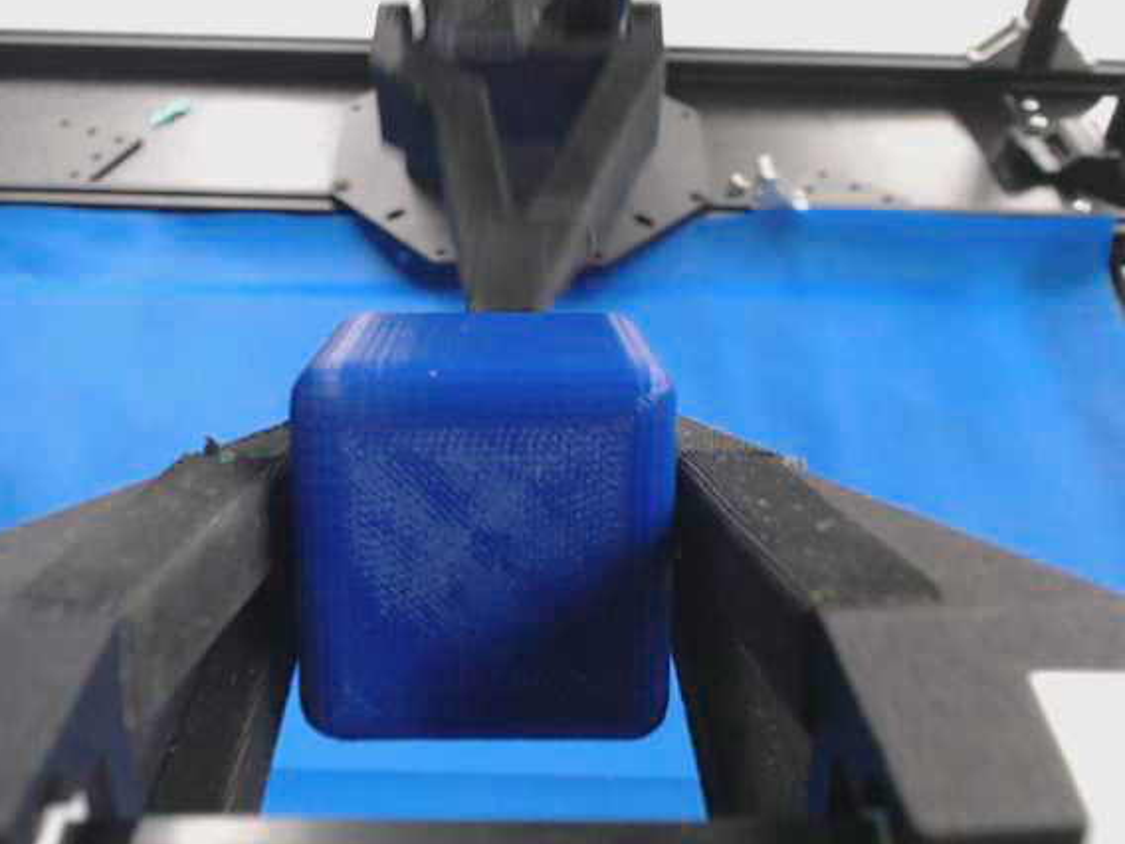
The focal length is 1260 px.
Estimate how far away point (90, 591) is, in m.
0.099
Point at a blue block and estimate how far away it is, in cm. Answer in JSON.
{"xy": [484, 458], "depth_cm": 10.9}
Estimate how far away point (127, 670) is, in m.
0.095
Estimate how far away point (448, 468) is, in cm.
10.9
